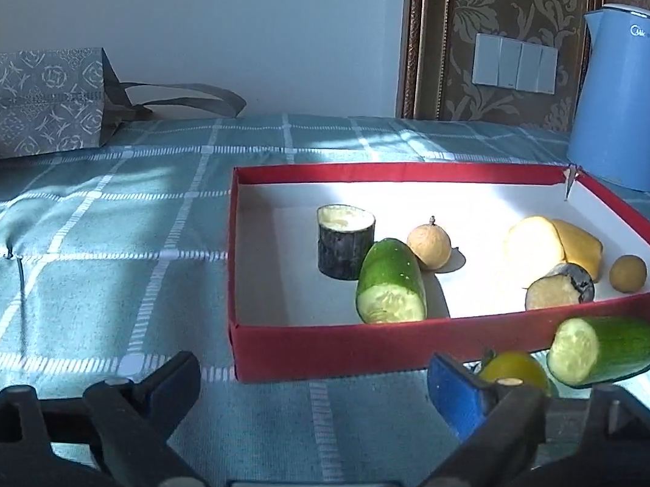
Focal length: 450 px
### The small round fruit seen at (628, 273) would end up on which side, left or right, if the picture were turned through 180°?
left

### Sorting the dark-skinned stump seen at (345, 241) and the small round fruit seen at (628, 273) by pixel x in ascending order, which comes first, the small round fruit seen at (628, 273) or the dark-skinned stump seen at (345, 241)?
the dark-skinned stump

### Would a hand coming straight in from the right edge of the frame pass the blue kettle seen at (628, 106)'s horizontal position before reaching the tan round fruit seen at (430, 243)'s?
yes

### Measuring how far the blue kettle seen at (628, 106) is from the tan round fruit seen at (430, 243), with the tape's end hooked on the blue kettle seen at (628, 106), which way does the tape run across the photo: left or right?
left

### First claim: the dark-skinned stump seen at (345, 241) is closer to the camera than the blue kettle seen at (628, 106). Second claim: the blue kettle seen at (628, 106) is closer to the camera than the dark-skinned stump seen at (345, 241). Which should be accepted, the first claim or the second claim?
the first claim

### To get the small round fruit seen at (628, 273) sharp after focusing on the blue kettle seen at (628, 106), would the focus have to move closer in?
yes

